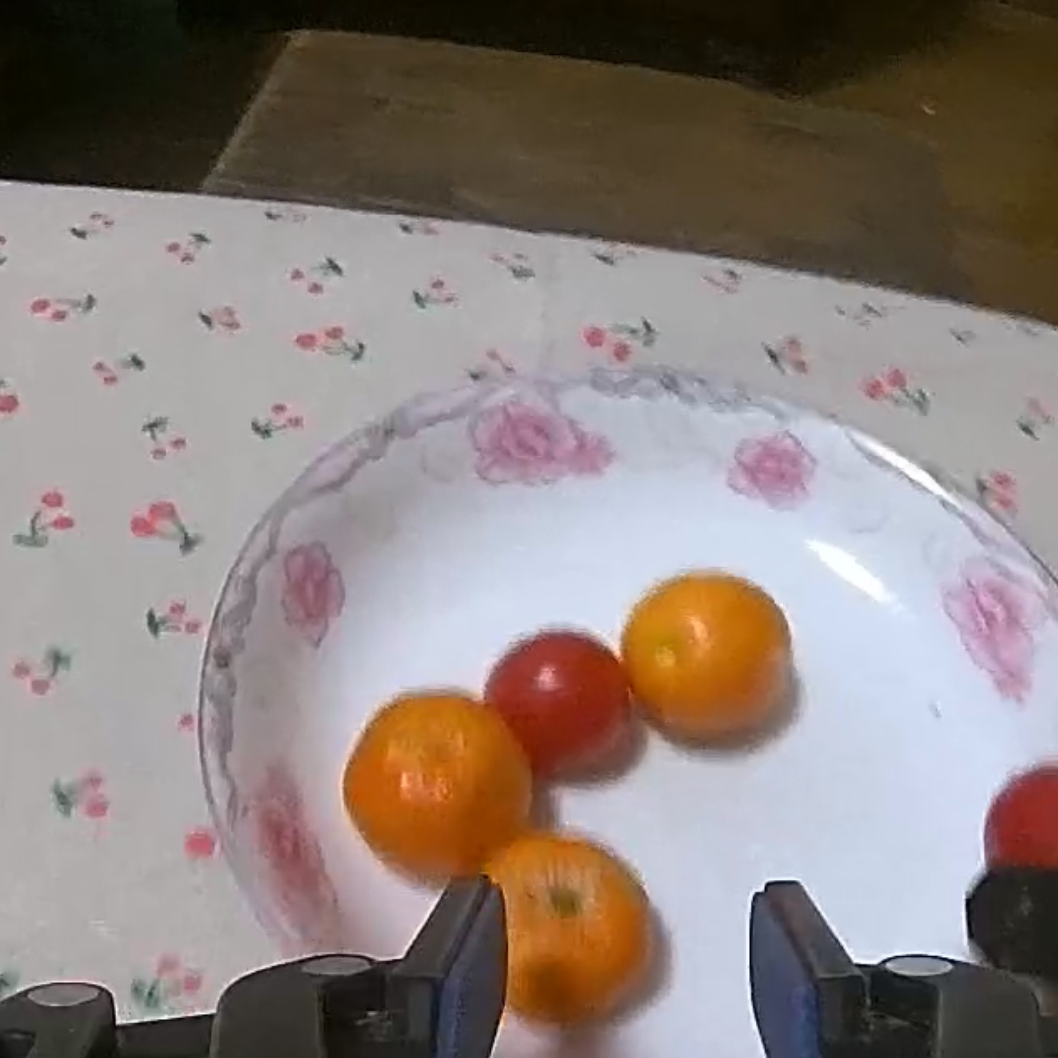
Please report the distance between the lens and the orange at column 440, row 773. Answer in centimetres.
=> Roughly 21.5 centimetres.
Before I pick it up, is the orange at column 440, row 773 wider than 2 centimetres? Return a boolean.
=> true
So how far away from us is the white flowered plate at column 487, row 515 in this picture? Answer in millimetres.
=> It's roughly 282 millimetres from the lens.
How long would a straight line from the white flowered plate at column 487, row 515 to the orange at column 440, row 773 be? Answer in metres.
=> Looks like 0.083 metres.
